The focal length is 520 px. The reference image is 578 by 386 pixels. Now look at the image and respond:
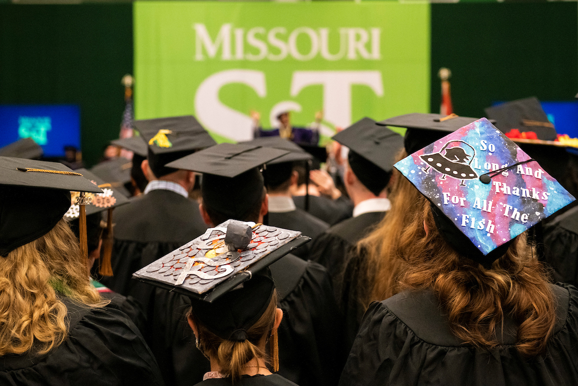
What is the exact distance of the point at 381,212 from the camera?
9.30 ft

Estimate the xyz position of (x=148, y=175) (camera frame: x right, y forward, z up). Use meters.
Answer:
(-0.83, 3.06, 0.10)

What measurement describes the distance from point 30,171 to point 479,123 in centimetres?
137

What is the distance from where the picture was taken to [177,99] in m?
10.6

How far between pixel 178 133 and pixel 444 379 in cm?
222

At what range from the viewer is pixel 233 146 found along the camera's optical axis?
2684mm

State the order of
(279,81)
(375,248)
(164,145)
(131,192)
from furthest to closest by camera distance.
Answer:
(279,81) > (131,192) > (164,145) > (375,248)

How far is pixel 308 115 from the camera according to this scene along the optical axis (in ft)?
34.7

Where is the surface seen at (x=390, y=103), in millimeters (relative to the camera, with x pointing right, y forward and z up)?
(2054, 10469, 1810)

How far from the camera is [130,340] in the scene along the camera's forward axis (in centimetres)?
158

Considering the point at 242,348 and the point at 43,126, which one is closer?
the point at 242,348

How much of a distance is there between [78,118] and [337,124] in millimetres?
5553

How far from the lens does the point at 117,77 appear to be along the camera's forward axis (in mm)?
11188

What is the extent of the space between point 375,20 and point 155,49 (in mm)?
4574

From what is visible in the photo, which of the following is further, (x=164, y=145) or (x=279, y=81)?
(x=279, y=81)

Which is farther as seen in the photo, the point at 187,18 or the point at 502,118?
the point at 187,18

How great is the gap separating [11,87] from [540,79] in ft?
37.7

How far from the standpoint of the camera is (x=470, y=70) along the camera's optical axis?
36.6 ft

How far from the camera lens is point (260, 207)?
7.92 feet

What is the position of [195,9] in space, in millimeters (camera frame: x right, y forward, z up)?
(-1925, 10617, 3766)

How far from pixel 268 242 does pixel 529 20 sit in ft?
37.7

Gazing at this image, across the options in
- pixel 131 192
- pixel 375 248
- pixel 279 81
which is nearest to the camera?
pixel 375 248

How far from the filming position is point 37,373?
137cm
